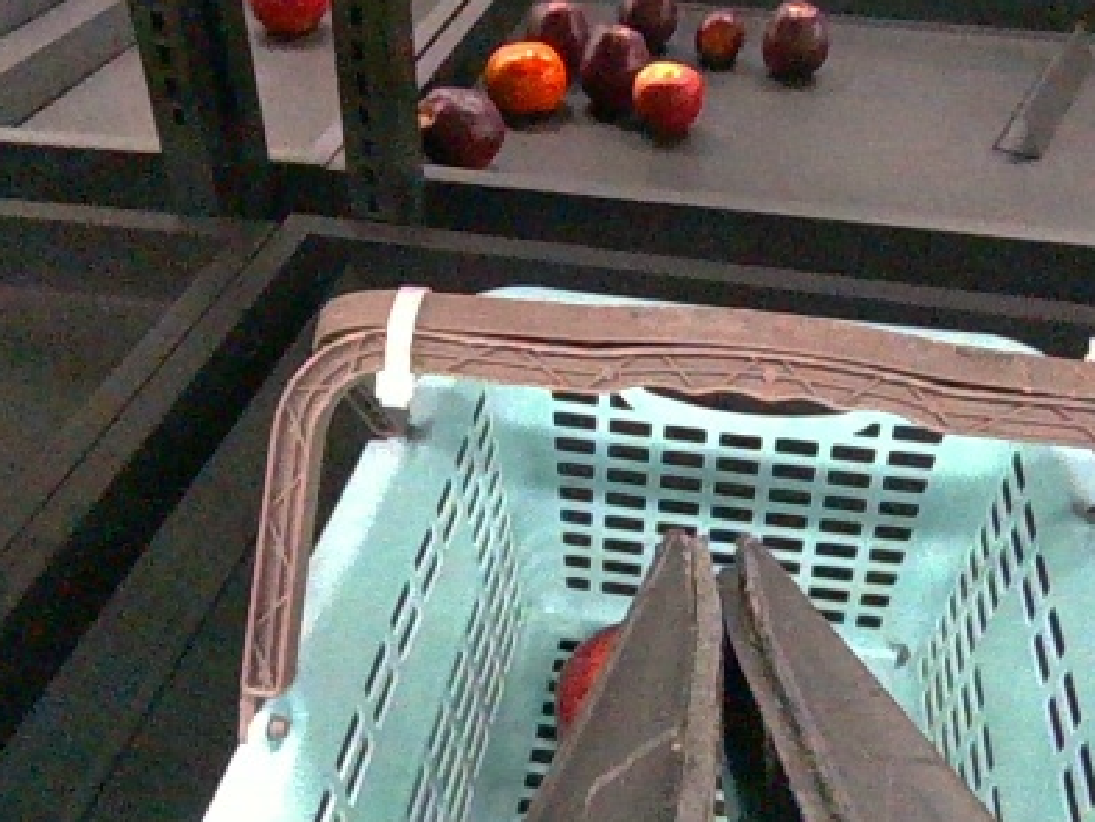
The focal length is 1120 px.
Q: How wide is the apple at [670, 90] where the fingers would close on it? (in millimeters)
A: 72 mm
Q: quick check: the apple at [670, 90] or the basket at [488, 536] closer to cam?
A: the basket
